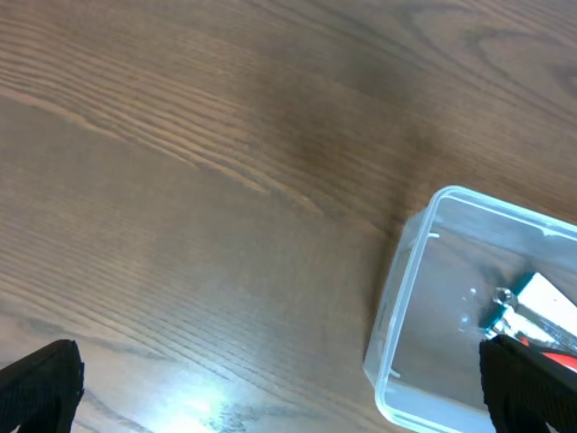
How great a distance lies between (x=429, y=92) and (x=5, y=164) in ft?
1.46

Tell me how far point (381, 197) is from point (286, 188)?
0.10m

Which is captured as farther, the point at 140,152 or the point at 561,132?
the point at 561,132

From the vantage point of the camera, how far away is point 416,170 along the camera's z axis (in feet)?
1.34

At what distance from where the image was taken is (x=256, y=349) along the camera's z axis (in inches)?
14.64

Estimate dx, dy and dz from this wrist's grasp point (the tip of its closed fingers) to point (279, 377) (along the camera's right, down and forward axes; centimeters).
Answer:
(-0.9, 11.8, 27.3)

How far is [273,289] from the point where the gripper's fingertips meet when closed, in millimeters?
290

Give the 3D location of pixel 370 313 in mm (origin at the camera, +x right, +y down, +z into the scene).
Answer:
(81, 95, 382)

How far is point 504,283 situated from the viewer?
1.283 ft

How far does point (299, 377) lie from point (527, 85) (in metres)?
0.40

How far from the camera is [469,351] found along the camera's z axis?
0.38 m

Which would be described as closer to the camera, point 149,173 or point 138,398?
point 138,398

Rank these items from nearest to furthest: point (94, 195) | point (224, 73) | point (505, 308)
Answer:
1. point (505, 308)
2. point (94, 195)
3. point (224, 73)

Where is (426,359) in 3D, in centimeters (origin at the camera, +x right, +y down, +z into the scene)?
(13.4, 13.9, 37.6)

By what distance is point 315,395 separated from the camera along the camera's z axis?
0.37 meters

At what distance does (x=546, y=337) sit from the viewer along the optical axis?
351mm

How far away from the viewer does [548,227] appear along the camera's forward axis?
0.30 m

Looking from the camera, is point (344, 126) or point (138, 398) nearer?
point (138, 398)

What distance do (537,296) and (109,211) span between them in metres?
0.42

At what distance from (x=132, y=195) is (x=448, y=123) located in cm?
34.0

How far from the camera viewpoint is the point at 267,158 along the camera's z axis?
0.40 m

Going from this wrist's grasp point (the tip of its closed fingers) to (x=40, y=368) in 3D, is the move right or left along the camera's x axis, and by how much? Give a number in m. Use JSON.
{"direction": "left", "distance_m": 0.051}

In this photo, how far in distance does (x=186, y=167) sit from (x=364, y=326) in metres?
0.24

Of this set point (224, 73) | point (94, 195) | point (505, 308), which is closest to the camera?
point (505, 308)

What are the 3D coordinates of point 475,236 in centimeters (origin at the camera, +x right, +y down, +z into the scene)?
(19.0, 2.0, 39.2)

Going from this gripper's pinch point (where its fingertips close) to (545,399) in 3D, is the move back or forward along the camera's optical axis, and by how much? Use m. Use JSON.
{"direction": "back", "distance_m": 0.023}

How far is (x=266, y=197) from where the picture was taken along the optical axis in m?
0.40
